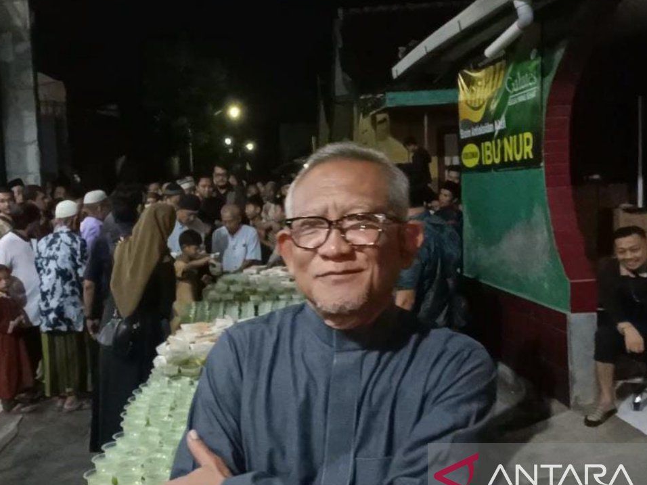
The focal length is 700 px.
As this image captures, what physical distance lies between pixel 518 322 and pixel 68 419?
352 centimetres

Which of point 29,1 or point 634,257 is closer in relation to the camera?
point 634,257

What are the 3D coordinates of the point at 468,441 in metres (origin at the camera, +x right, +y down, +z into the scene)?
(0.28, 0.38, 1.34)

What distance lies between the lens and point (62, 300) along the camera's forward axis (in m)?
5.30

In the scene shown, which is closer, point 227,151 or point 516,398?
point 516,398

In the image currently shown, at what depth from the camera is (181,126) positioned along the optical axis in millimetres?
15204

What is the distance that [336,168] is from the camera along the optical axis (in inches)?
55.8

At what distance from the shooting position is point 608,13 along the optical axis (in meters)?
4.24

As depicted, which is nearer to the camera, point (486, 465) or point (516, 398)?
point (486, 465)

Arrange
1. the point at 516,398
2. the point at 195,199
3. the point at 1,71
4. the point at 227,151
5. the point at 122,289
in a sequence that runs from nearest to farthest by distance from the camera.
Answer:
the point at 122,289 < the point at 516,398 < the point at 195,199 < the point at 1,71 < the point at 227,151

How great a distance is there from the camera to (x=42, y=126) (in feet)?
35.4

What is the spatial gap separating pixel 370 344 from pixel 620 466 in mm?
936

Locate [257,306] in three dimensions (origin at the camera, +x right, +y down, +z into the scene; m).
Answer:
(-0.42, 0.41, 4.50)

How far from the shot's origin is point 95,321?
15.6ft

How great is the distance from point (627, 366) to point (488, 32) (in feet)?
8.57

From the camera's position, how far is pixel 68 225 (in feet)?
17.5

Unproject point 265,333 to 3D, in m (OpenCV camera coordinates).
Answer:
(-0.13, 0.20, 1.52)

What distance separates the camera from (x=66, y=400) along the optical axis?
5.47 metres

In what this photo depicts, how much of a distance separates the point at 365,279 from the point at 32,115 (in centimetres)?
890

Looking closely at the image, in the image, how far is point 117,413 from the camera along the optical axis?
4.21 meters

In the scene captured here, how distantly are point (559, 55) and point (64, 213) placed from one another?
3.65 metres

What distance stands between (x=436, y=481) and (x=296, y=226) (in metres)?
0.55

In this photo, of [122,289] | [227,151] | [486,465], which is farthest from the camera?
[227,151]
